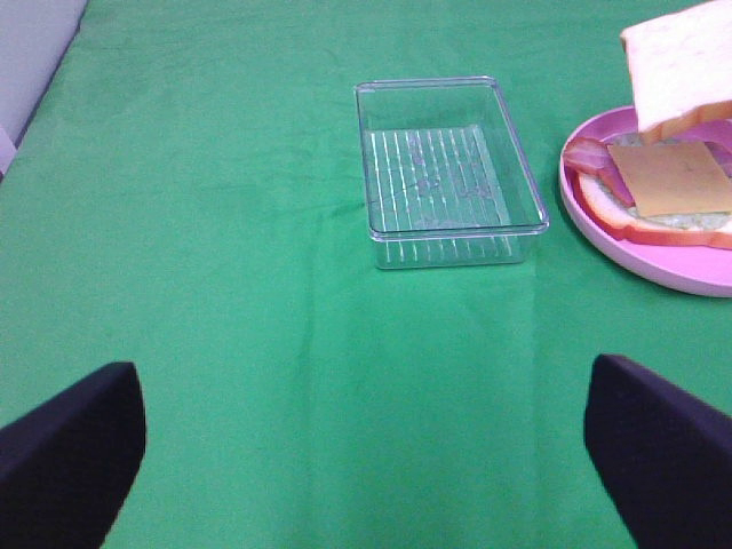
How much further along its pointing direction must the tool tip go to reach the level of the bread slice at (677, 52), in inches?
13in ahead.
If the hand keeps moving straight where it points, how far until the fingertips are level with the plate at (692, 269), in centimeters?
30cm in the pointing direction.
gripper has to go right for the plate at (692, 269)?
Yes.
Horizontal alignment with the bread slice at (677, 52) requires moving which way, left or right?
My answer: right.
